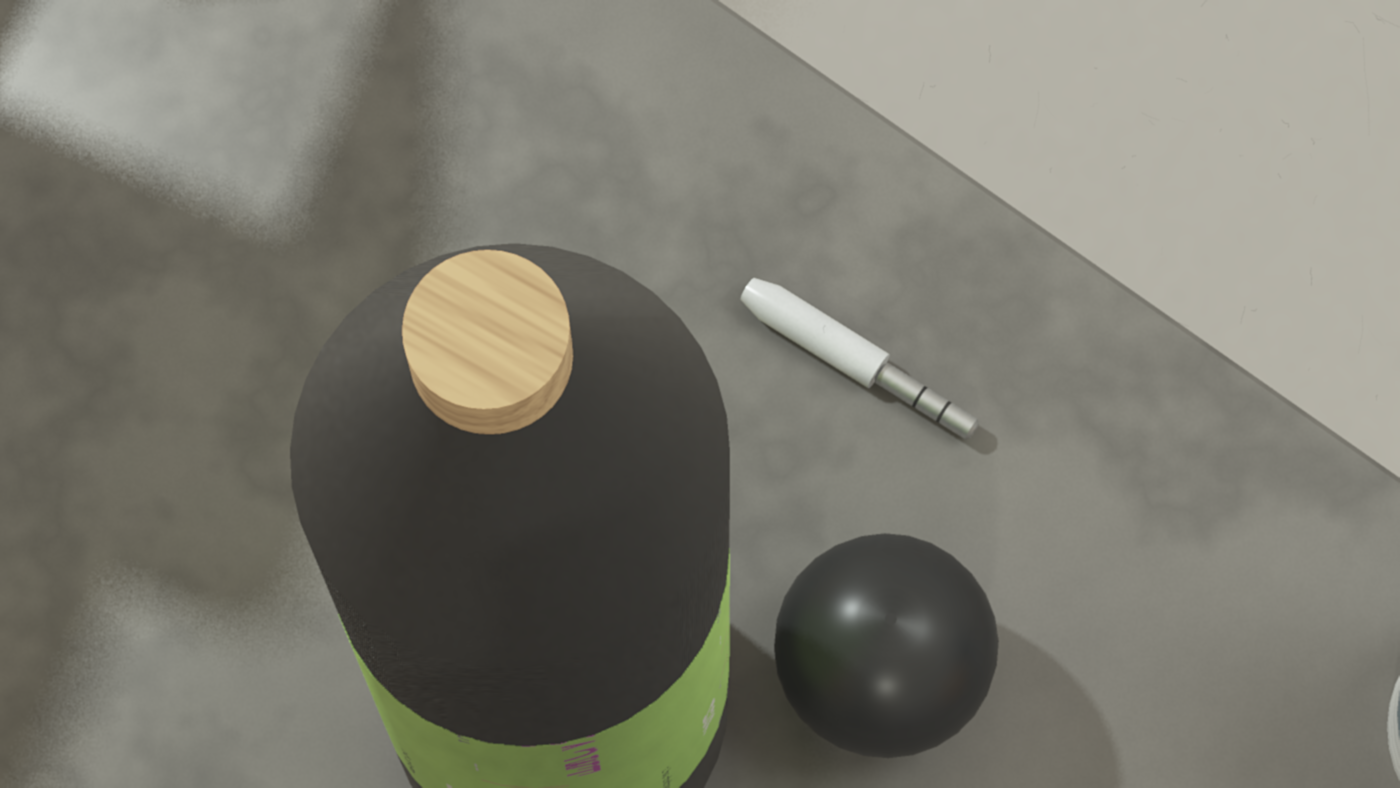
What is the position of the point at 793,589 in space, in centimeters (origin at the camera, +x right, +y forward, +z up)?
(2.3, 93.0, -4.9)

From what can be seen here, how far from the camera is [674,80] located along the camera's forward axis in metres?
1.012

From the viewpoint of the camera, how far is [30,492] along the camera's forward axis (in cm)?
97.9

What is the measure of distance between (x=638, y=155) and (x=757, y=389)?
7.4cm

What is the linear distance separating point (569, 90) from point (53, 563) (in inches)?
7.45

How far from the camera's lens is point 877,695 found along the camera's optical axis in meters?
0.910

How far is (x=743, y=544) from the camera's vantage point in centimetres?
97.4

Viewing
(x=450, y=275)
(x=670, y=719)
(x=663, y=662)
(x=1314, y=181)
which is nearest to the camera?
(x=450, y=275)

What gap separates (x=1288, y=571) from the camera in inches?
38.21

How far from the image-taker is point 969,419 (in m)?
0.975

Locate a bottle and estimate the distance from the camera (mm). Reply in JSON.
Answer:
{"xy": [525, 521], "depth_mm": 698}

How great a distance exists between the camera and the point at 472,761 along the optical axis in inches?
32.54

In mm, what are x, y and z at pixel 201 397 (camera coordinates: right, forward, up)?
(-133, 986, -1)

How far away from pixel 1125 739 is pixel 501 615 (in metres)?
0.288

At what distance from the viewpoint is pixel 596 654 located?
0.733 meters

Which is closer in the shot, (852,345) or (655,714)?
(655,714)

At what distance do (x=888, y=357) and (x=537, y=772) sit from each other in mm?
202

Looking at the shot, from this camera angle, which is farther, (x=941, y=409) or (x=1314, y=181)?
(x=1314, y=181)
